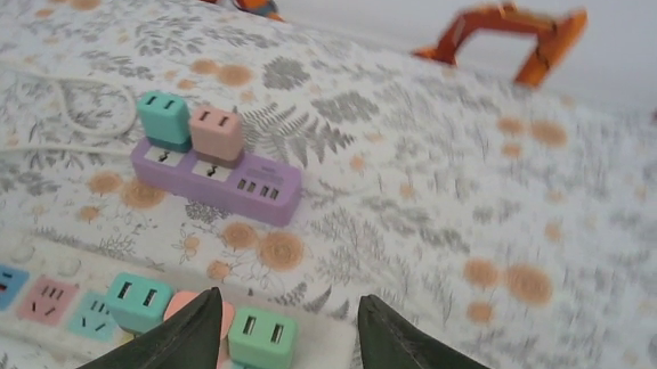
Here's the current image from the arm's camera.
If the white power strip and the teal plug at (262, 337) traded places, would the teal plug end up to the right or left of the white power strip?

Left

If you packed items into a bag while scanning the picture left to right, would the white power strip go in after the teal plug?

No

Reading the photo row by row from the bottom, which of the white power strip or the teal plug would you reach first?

The teal plug

